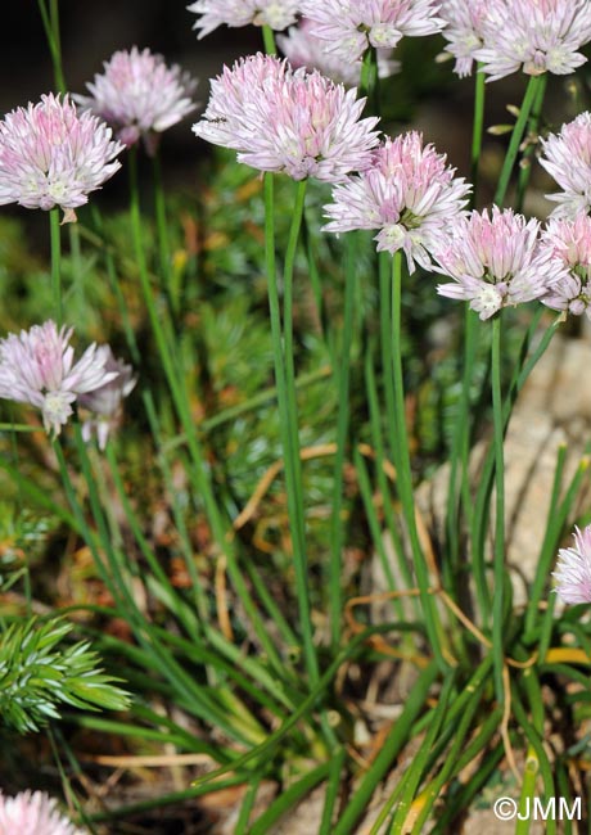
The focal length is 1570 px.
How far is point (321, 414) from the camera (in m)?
0.566
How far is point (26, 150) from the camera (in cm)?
37.6
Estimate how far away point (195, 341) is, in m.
0.597
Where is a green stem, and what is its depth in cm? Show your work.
Position in the image: (463, 404)
Opposite edges: (451, 588), (478, 72)
Size in pixels = sqrt((478 - 451)**2 + (588 - 72)**2) = 517 px
Actual size ~ 15.2 cm
Distance from the camera = focal length * actual size / size in pixels = 1570 * 15.2 / 517 = 46.2 cm
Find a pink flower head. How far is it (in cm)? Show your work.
Position in the image: (288, 121)
Opposite edges: (211, 96), (373, 147)
Size in pixels = sqrt((373 - 211)**2 + (147 - 96)**2) = 170 px
Actual size ~ 4.0 cm
Distance from the camera = focal length * actual size / size in pixels = 1570 * 4.0 / 170 = 36.9 cm
